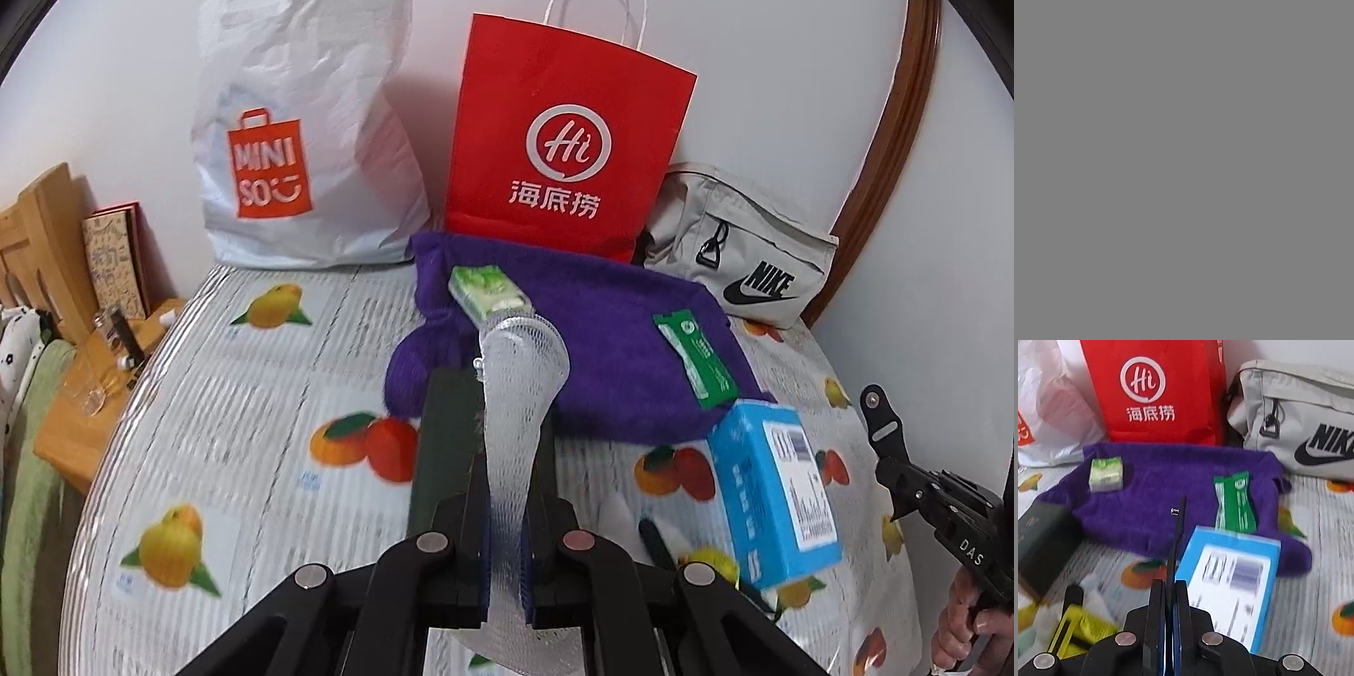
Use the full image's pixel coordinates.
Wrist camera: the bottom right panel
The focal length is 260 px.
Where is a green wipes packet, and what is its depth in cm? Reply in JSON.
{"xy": [1235, 504], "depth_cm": 34.8}
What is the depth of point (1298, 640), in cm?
21.5
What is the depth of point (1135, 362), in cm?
37.6
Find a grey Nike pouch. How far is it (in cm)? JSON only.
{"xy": [1328, 424], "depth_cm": 31.8}
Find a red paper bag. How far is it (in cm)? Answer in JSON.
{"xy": [1159, 374], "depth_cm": 37.8}
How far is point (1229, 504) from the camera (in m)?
0.352
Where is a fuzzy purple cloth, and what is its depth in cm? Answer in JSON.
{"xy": [1171, 491], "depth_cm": 40.6}
